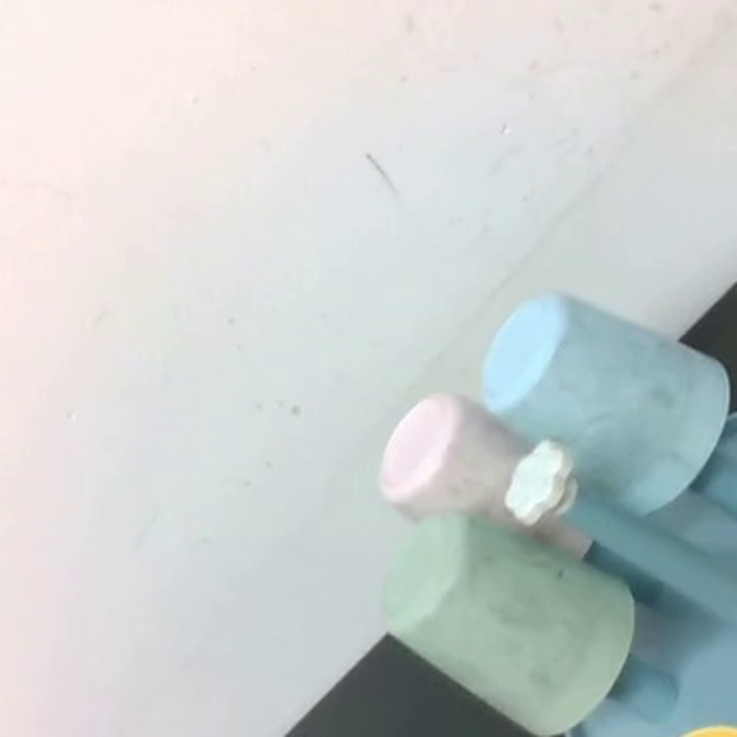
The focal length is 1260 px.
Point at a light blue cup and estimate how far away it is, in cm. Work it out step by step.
Position in the image: (635, 403)
Opposite edges: (493, 345), (710, 454)
Size in pixels = √((710 - 493)² + (454 - 345)²) = 243 px
True size ≈ 8.5 cm
Depth = focal length × true size / size in pixels = 1260 × 8.5 / 243 = 44.1 cm
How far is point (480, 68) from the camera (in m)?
0.491
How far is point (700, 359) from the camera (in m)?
0.455
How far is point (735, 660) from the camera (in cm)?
44.3
